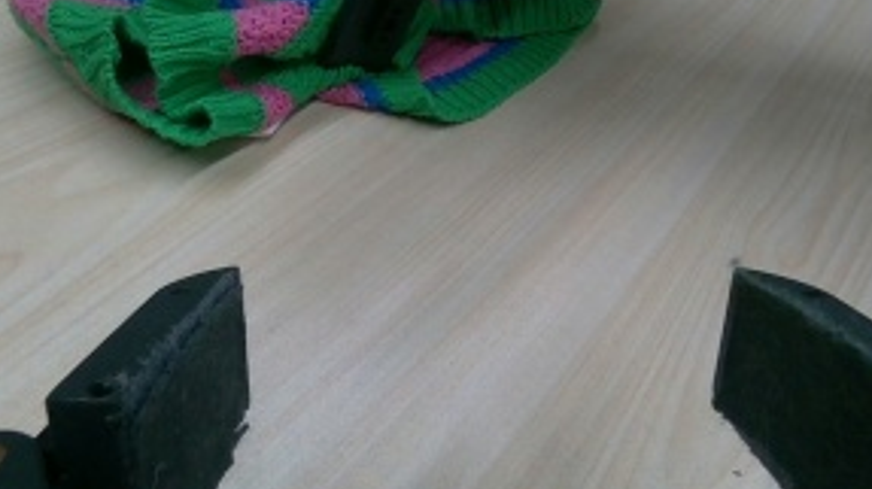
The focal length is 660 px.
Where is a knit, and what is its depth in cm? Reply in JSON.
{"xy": [150, 1], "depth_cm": 20.8}
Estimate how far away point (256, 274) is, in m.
0.180
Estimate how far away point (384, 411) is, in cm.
15.8
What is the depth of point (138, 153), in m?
0.204
